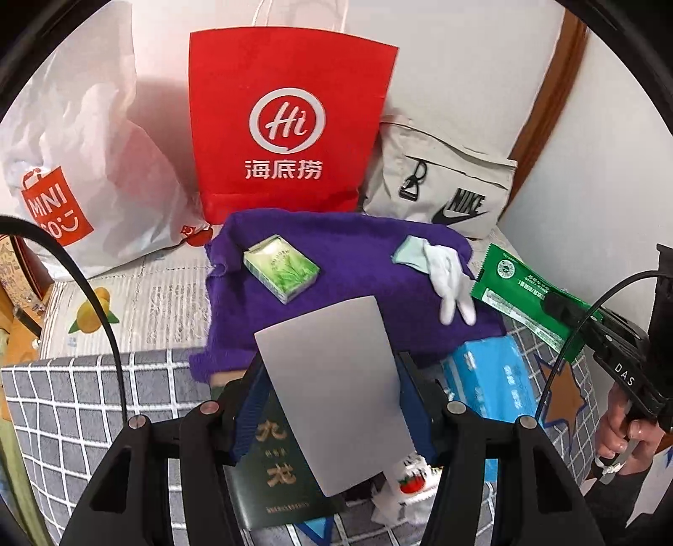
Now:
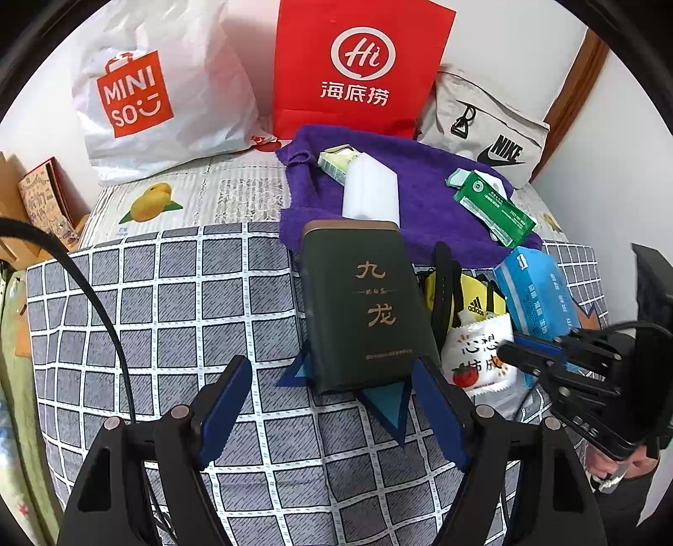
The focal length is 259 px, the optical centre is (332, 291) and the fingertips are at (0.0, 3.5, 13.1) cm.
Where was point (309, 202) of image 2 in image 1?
[224, 330]
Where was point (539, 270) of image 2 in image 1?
[490, 366]
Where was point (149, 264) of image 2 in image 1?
[95, 389]
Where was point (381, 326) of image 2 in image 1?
[282, 484]
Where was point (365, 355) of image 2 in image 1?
[266, 508]
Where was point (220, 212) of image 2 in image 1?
[151, 328]
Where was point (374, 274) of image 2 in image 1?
[274, 434]
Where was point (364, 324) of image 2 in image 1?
[265, 483]
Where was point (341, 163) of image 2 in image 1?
[264, 265]
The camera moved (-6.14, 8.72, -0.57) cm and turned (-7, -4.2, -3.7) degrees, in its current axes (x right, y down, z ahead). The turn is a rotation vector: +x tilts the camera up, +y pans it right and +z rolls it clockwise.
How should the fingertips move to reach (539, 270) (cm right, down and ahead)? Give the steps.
Match in image 1: (490, 366)
Lens distortion: too large to triangulate
Estimated depth ≈ 22.5 cm
Right of the camera ≈ 23.7 cm
Down from the camera ≈ -2.4 cm
From the fingertips = (right, down, depth) − fingertips = (23.7, -2.4, 22.5) − (0.0, 3.5, 13.1) = (23.7, -5.9, 9.4) cm
Would closing now pinch that exact spot? no
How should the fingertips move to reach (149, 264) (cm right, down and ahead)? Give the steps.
Match in image 1: (95, 389)
Lens distortion: too large to triangulate
Estimated depth ≈ 19.4 cm
Right of the camera ≈ -16.8 cm
Down from the camera ≈ -2.5 cm
From the fingertips = (right, down, depth) − fingertips = (-16.8, -2.5, 19.4) − (0.0, 3.5, 13.1) = (-16.8, -6.0, 6.3) cm
Would closing now pinch that exact spot? no
